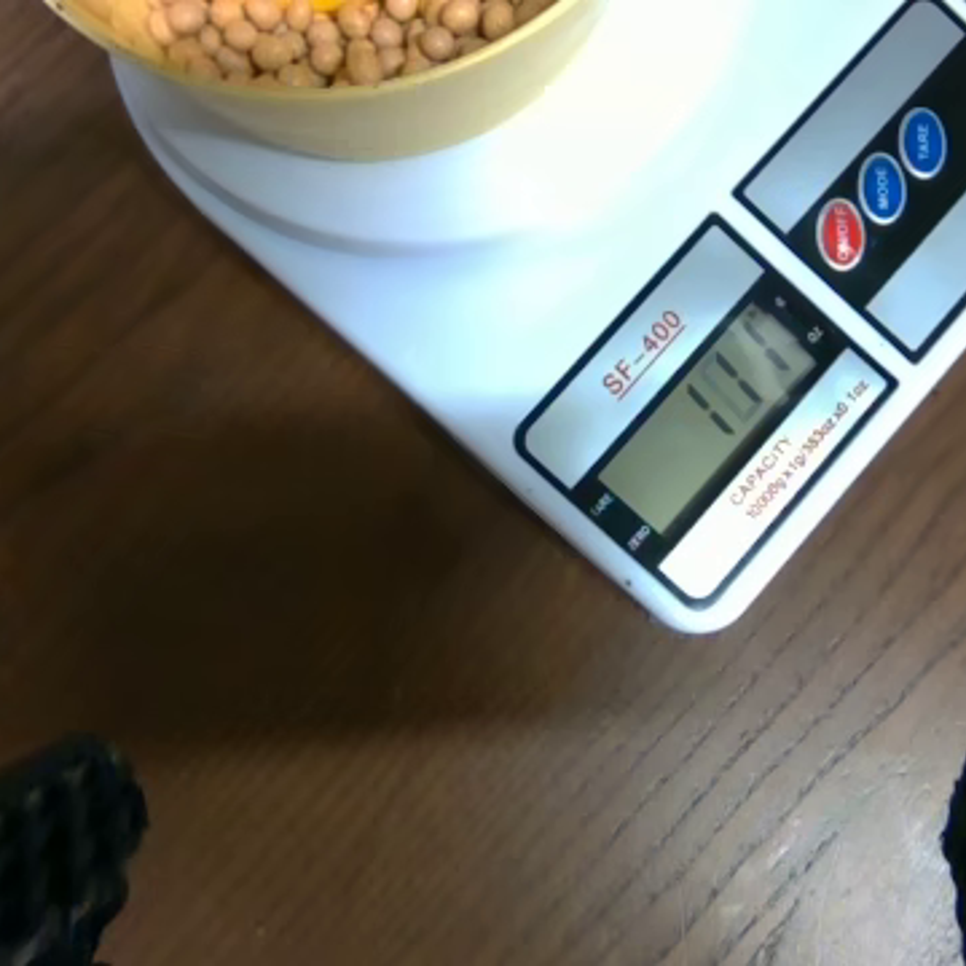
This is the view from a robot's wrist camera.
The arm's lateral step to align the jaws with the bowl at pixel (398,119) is 1 in to the left.
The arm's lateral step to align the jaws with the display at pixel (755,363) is 2 in to the right.
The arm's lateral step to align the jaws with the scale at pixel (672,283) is 1 in to the right.
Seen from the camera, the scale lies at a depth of 7 in.
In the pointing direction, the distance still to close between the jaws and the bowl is 4 in.
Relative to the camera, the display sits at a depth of 7 in.
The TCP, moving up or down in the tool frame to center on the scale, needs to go 1 in up.
